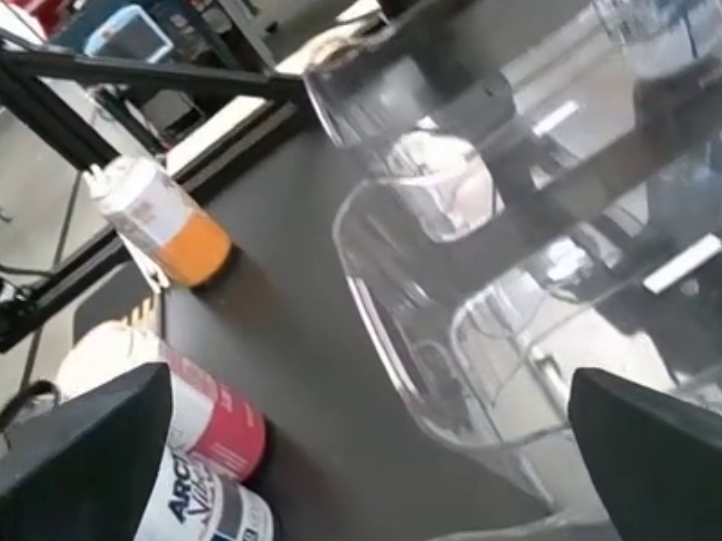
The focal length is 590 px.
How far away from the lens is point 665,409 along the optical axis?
8.8cm

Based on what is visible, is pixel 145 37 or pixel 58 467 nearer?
pixel 58 467

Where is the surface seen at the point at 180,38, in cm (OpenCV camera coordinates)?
(-76.2, -97.3, 243.2)

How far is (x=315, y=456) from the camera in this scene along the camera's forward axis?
0.350m

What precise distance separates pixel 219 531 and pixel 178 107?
2610 mm

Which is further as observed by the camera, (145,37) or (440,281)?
(145,37)

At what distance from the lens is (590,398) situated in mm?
103

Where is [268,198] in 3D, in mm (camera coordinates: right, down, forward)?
(-91, -70, 570)

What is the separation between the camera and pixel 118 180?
1.568ft

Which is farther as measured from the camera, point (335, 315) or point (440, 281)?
point (335, 315)

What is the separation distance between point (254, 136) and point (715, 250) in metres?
0.468

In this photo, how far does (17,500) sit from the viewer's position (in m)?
0.058

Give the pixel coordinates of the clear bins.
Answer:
(462, 315)

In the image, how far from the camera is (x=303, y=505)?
1.095ft

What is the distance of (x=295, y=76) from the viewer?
63.2cm

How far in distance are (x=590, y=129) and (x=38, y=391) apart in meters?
0.355

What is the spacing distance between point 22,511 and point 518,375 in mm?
280

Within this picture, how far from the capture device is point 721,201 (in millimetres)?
312
